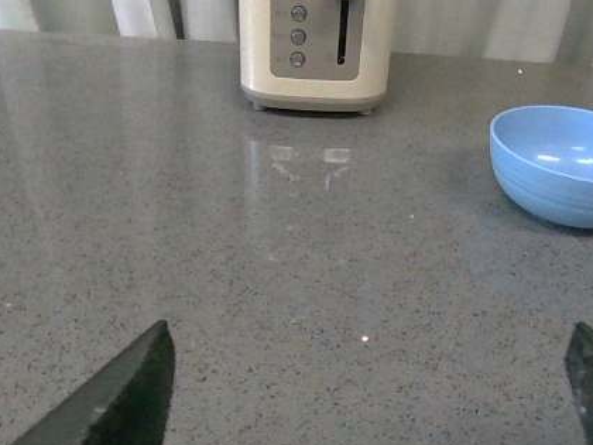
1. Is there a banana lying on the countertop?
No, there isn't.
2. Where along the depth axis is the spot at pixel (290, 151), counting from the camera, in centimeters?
About 51.4 centimetres.
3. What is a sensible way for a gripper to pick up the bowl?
Pinch its rim gently with one finger inside and one outside, then lift it while keeping it level.
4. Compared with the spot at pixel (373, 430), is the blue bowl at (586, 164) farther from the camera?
Yes.
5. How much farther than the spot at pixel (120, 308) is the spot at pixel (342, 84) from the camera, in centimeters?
About 22.2 centimetres.
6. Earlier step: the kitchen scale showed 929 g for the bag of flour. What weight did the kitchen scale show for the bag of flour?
The kitchen scale showed 929 g.
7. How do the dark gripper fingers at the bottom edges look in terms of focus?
Blurry and out of focus.
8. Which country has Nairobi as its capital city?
Nairobi is the capital city of Kenya.
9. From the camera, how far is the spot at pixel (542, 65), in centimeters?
About 77.3 centimetres.
